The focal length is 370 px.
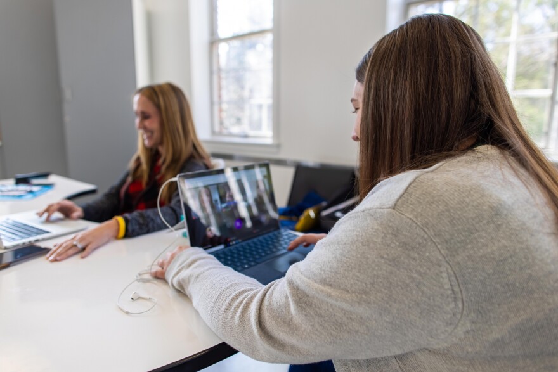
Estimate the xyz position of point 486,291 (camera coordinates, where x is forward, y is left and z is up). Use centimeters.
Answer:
(46, -25, -13)

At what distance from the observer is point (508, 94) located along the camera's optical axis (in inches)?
26.2

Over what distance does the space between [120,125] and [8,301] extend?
2839 millimetres

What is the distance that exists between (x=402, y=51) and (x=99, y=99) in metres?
3.19

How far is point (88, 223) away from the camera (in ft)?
4.42

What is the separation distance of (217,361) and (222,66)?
10.9 ft

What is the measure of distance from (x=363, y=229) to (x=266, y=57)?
2.93 metres

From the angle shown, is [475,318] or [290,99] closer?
[475,318]

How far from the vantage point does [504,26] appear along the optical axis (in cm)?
212

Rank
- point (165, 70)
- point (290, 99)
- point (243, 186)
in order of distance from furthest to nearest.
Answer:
point (165, 70) > point (290, 99) > point (243, 186)

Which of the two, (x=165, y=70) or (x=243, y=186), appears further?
(x=165, y=70)

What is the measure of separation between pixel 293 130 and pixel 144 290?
7.21ft

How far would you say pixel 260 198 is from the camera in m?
1.17

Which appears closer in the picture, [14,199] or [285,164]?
[14,199]

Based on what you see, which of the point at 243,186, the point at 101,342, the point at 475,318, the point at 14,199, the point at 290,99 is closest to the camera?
the point at 475,318

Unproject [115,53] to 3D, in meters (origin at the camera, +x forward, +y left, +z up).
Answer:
(3.29, 1.44, 1.17)

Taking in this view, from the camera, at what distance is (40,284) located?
2.81 feet

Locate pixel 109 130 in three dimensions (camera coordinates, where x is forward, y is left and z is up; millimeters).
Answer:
(3316, 1506, 490)

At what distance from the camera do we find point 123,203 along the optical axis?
1.79 metres

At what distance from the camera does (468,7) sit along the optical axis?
2.21 meters

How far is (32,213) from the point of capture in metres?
1.44

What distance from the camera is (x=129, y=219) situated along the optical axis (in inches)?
47.1

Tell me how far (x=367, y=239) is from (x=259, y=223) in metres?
0.69
